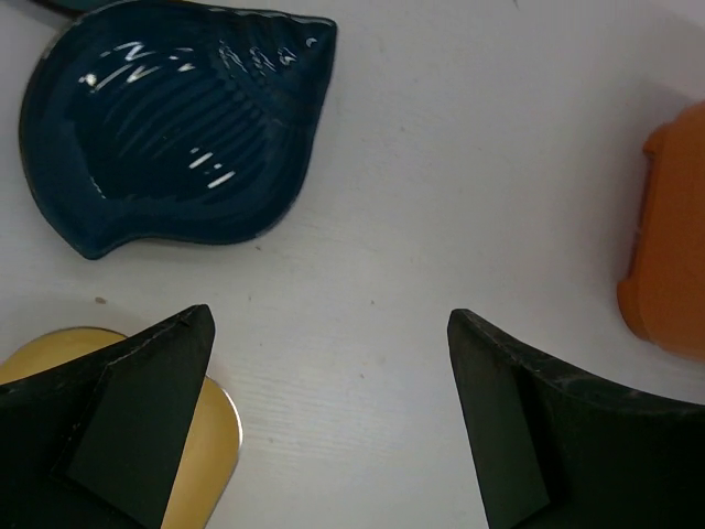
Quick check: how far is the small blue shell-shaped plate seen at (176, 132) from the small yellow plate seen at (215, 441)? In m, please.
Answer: 0.195
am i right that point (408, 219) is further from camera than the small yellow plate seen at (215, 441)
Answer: yes
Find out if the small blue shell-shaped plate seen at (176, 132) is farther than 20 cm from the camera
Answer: yes
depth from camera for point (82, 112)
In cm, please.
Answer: 24.9
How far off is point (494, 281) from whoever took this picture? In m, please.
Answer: 0.363
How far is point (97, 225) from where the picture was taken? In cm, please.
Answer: 25.2
